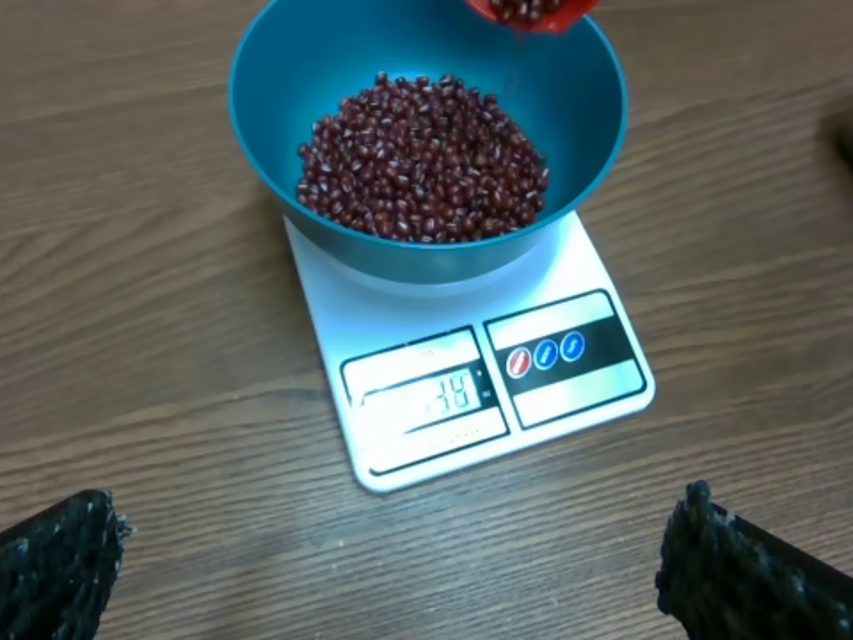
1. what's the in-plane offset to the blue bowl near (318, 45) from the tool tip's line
4.1 centimetres left, then 6.9 centimetres up
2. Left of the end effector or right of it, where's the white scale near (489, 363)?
right
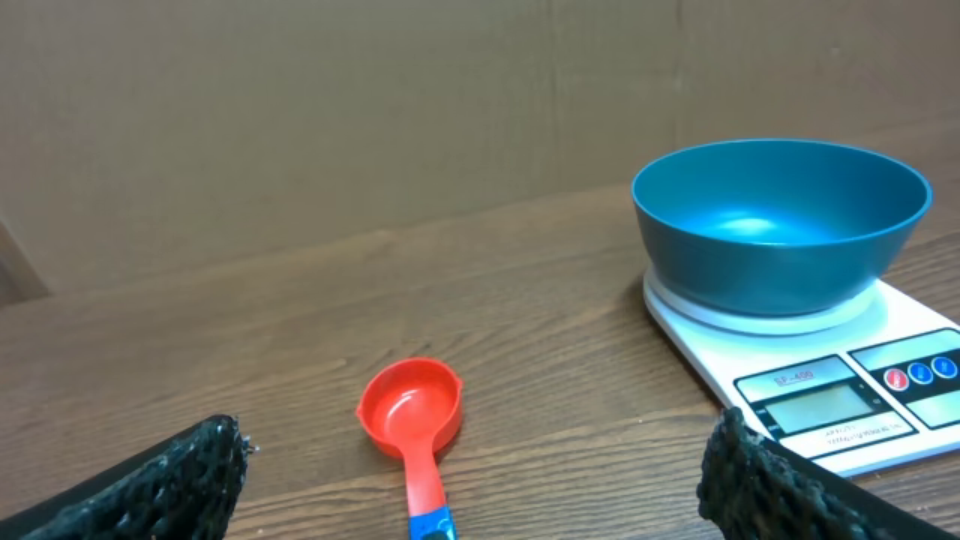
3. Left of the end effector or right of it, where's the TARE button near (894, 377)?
right
